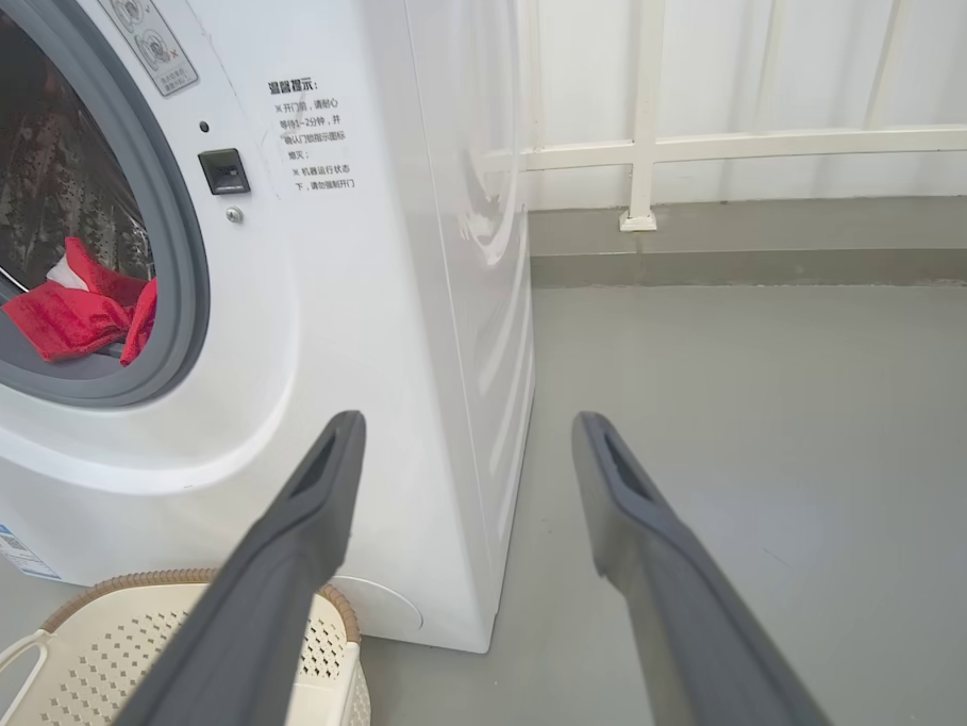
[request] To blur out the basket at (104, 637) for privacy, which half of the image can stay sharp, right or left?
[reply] Right.
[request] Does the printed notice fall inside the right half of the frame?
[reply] No.
